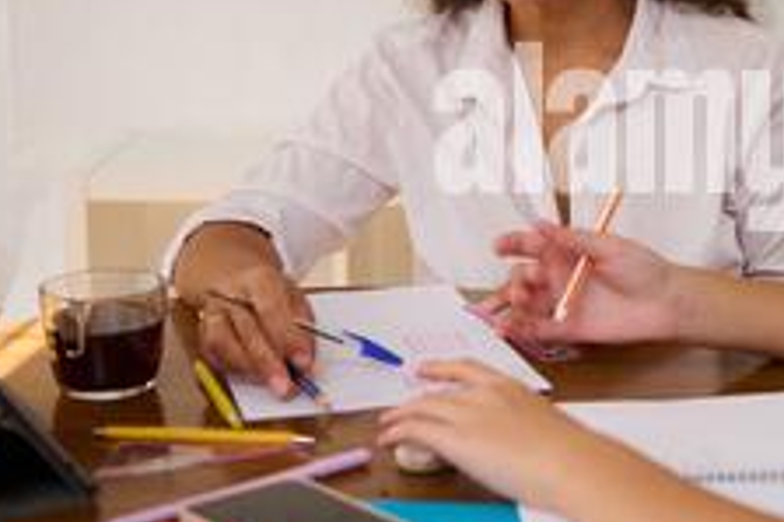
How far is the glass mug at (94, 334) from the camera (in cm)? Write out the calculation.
Edges: (101, 269), (101, 401)
True size parallel to the image plane: about 9.4 cm
Size in the image = 401 - 269 = 132 px
Focal length: about 1550 px
Depth = focal length * true size / size in the image = 1550 * 9.4 / 132 = 110.4 cm
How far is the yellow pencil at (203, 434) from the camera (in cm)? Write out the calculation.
Edges: (94, 432), (313, 438)
True size parallel to the image plane: about 14.2 cm
Size in the image = sqrt((313 - 94)^2 + (438 - 432)^2) = 219 px
Depth = focal length * true size / size in the image = 1550 * 14.2 / 219 = 100.5 cm
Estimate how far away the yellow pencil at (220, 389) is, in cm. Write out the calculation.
Edges: (197, 358), (237, 427)
True size parallel to the image plane: about 5.6 cm
Size in the image = sqrt((237 - 197)^2 + (427 - 358)^2) = 80 px
Depth = focal length * true size / size in the image = 1550 * 5.6 / 80 = 108.5 cm
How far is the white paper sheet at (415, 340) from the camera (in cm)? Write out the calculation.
Edges: (230, 391), (524, 358)
True size parallel to the image plane: about 23.5 cm
Size in the image = sqrt((524 - 230)^2 + (391 - 358)^2) = 296 px
Depth = focal length * true size / size in the image = 1550 * 23.5 / 296 = 123.1 cm
